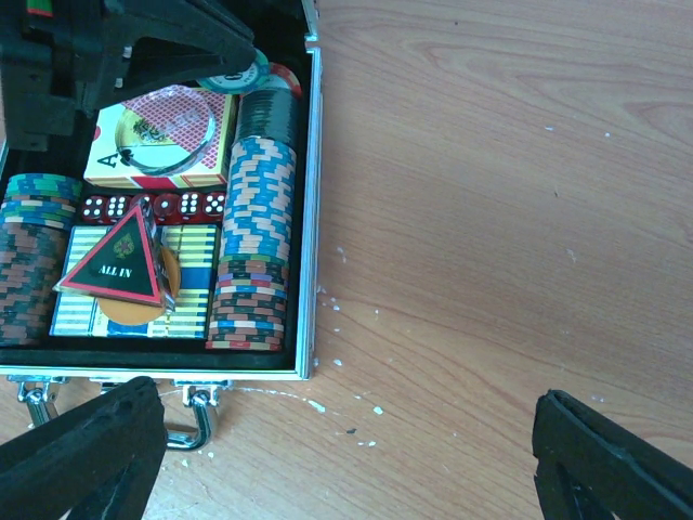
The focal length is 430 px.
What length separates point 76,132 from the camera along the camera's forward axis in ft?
0.968

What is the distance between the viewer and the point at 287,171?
243 millimetres

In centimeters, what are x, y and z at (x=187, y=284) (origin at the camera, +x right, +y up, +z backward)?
(-8.8, -1.5, -23.6)

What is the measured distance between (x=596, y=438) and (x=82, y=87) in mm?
195

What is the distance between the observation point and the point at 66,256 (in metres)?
0.249

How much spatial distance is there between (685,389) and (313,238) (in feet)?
0.709

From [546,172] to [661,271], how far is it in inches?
3.39

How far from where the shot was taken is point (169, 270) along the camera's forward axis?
0.236 metres

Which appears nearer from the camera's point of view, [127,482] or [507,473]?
[127,482]

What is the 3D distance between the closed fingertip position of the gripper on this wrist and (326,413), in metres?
0.152

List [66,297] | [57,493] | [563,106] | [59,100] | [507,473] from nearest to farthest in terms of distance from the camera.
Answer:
[57,493]
[59,100]
[507,473]
[66,297]
[563,106]

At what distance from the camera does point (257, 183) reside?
0.232 metres

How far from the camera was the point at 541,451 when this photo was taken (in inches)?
3.57

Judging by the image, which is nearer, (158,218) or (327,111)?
(158,218)

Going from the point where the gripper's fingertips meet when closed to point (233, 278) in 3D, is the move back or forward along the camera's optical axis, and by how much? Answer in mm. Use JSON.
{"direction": "forward", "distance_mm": 122}

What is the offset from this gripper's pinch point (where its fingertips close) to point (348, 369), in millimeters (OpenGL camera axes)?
(0, -31, -147)

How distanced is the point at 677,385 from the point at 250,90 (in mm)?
288

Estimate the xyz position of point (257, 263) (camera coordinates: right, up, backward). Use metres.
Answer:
(-0.046, -0.003, -0.220)

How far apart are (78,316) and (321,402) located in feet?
0.475

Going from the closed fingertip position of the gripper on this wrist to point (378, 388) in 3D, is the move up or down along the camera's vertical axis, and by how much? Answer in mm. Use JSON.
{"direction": "down", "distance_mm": 41}

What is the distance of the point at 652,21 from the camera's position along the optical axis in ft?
0.946

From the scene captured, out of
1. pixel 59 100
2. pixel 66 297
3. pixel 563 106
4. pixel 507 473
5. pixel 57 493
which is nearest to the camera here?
pixel 57 493

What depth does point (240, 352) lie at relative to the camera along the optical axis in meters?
0.211

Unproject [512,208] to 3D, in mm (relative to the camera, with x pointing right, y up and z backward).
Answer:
(103, 31, -261)

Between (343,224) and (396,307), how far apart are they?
62mm

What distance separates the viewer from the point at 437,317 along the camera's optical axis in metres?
0.246
